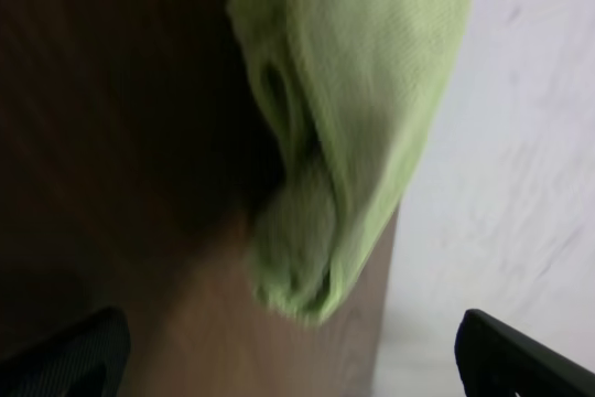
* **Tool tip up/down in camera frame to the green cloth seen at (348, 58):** up
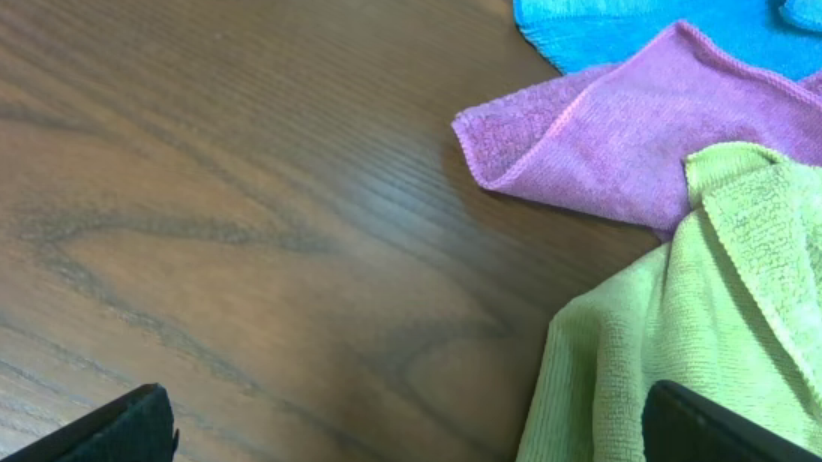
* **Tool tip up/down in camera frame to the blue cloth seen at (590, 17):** up
